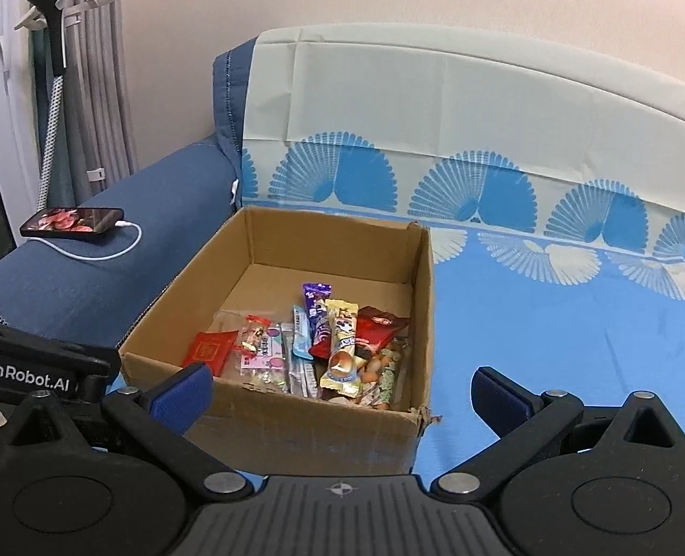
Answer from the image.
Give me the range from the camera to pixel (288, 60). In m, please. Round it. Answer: 0.73 m.
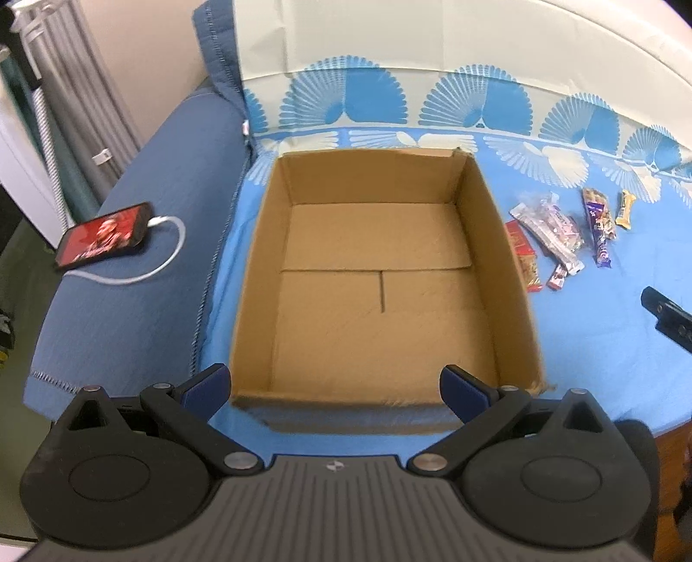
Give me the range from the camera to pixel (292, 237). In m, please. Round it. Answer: 0.47 m.
